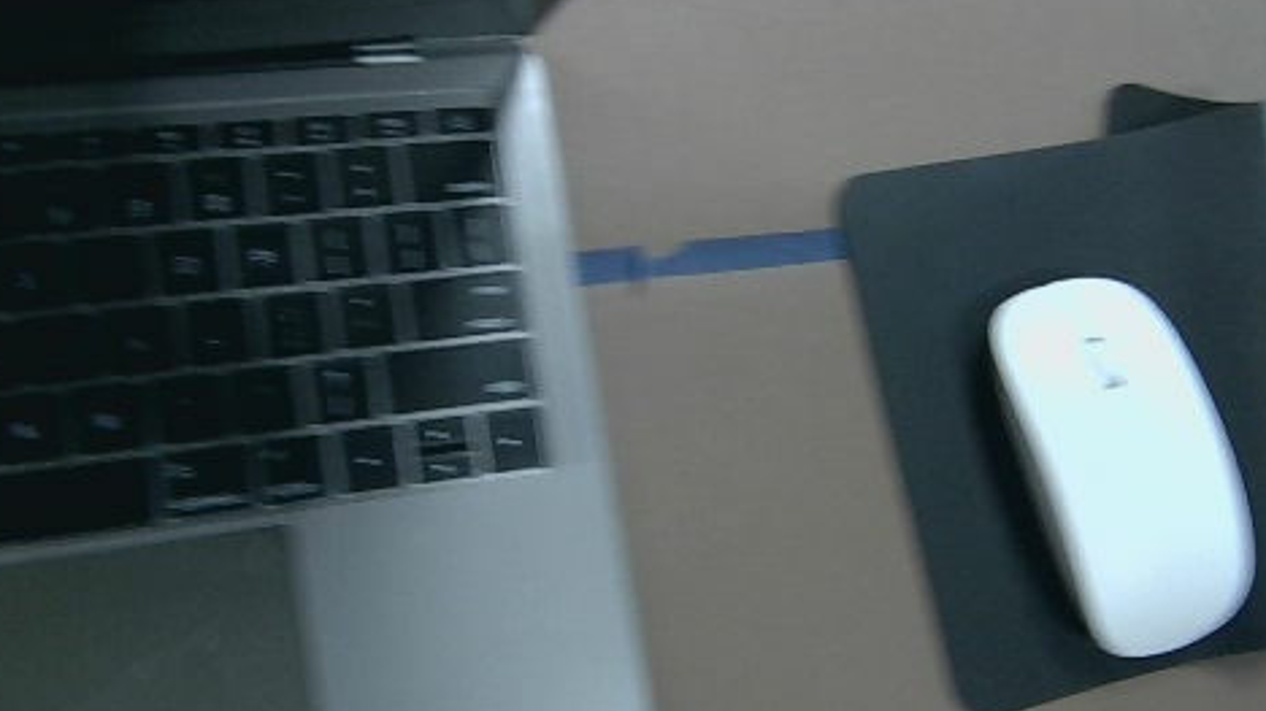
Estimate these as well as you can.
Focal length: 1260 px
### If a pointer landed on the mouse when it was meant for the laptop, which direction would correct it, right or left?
left

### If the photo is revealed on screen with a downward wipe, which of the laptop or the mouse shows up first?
the mouse

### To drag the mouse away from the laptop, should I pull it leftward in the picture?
no

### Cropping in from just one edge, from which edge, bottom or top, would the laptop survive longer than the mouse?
top

